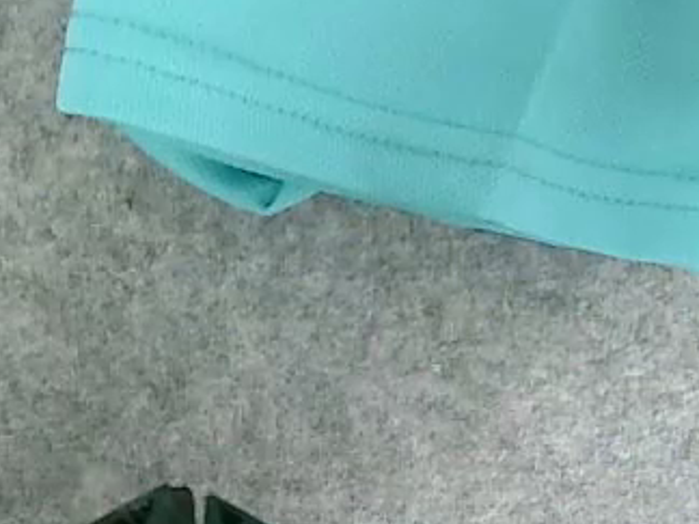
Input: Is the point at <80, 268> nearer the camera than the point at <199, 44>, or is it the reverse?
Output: point at <199, 44>
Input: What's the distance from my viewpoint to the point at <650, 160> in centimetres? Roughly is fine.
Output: 20
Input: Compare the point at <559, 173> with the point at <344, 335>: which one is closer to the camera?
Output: point at <559, 173>
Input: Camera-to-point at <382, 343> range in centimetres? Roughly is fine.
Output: 24
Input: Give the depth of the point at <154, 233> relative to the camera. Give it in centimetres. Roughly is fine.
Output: 23
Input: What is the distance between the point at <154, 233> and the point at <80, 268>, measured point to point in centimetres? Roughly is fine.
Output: 2
